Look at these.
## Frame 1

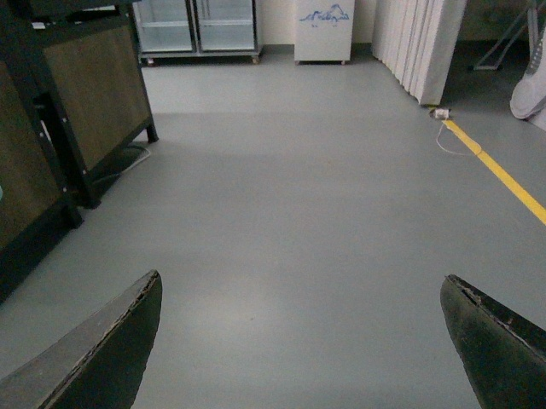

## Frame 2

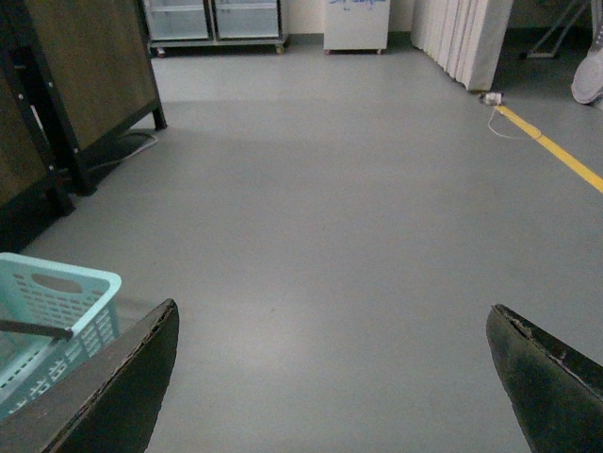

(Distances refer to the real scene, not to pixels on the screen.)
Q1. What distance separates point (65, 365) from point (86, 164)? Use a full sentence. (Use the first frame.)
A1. In the real scene, point (65, 365) and point (86, 164) are separated by 53.9 inches, point to point.

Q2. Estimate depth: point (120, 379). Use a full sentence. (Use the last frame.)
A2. The picture puts point (120, 379) at a depth of 2.8 inches.

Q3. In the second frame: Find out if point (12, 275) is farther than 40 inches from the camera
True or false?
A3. false

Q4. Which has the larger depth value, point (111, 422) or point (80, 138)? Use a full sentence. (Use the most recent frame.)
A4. As for point (111, 422) and point (80, 138), the farther away is point (80, 138).

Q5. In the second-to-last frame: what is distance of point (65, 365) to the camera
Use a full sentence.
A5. From the lens, point (65, 365) is about 2.5 inches away.

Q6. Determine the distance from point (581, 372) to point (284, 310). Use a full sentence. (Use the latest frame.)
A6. The segment joining point (581, 372) and point (284, 310) has a length of 30.8 inches.

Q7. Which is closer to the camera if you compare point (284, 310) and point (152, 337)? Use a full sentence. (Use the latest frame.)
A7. Of point (284, 310) and point (152, 337), the one in front from the camera's view is point (152, 337).

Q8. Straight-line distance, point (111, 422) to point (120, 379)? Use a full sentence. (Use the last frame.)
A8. The distance of point (111, 422) from point (120, 379) is about 0.3 inches.

